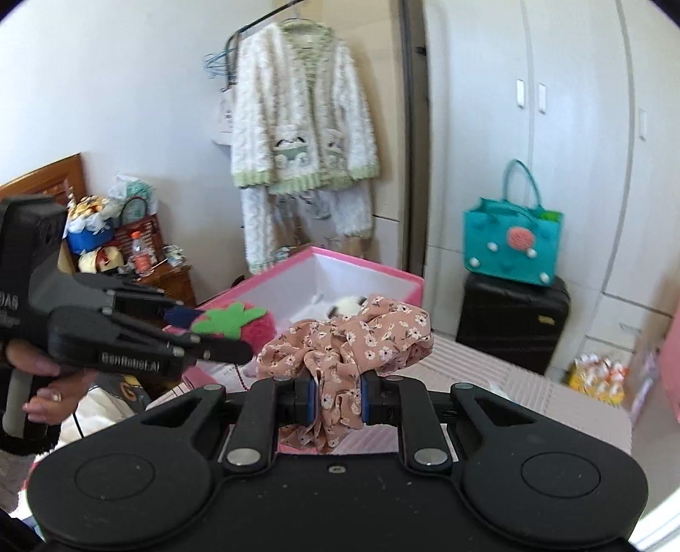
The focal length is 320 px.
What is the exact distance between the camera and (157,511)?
4.0cm

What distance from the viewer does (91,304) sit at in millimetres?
151

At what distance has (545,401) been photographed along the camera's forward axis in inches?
13.15

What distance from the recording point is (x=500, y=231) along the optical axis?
78.1 centimetres

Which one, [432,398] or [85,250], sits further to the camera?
[85,250]

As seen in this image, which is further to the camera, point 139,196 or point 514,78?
point 139,196

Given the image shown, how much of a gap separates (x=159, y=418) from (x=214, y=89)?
5.144ft

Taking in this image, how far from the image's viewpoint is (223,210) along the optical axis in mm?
1482

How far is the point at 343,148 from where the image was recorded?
1.073m

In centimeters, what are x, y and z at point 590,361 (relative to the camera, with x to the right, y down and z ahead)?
(93.9, 24.2, 88.1)

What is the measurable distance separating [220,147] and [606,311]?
1.754 metres

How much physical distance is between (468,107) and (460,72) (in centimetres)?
12.5

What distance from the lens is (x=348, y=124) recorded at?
3.377 ft

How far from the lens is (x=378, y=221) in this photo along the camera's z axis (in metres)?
1.334

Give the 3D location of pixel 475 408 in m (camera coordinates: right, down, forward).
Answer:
(0.040, 0.033, 0.082)

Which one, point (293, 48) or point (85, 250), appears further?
point (85, 250)

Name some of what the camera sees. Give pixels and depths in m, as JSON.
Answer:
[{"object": "teal bag", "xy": [510, 242], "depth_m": 0.767}, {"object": "black suitcase", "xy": [514, 322], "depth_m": 0.824}, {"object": "strawberry", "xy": [247, 325], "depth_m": 0.212}, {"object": "box", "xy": [382, 276], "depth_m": 0.445}, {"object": "floral pink scrunchie", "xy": [348, 339], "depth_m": 0.144}]

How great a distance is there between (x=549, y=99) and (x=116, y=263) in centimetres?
156.3
